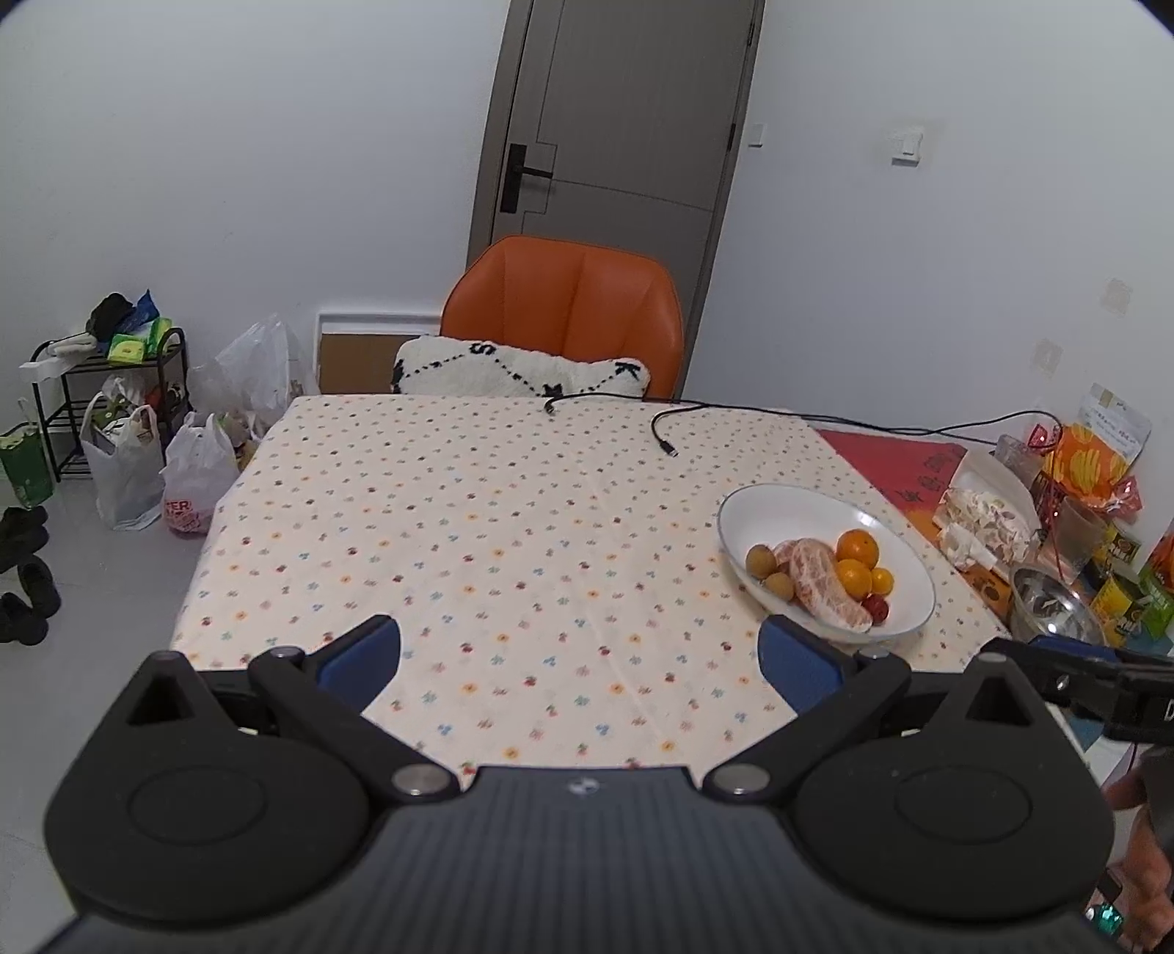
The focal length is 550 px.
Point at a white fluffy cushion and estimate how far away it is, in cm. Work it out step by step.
Position in the image: (430, 365)
Opposite edges: (396, 363), (649, 376)
Apparent span = √((649 - 396)² + (376 - 363)²) = 253 px
Real span ≈ 47.9 cm
Distance = focal length × real span / apparent span = 550 × 47.9 / 253 = 104.1 cm
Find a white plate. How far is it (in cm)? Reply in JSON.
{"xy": [768, 514], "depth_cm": 49.3}
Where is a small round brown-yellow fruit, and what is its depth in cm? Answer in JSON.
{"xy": [760, 561], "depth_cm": 42.2}
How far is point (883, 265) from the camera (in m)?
1.132
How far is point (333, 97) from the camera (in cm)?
125.0
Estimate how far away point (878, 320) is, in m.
1.172
